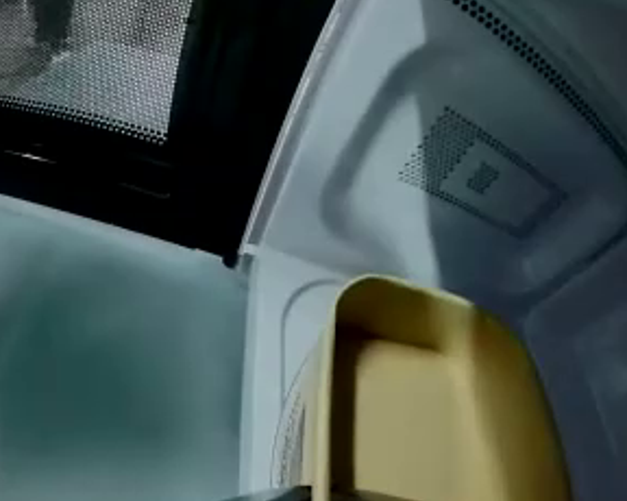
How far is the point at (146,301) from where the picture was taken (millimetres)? It's roughly 200 mm from the lens.
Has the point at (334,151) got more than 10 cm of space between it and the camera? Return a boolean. true
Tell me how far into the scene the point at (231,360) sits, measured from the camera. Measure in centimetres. The depth is 20.2 cm.
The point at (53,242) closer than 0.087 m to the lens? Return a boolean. false
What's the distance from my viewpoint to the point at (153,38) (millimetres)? I'd say 157 mm.
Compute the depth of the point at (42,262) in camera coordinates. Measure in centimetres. Roughly 18.6 cm.
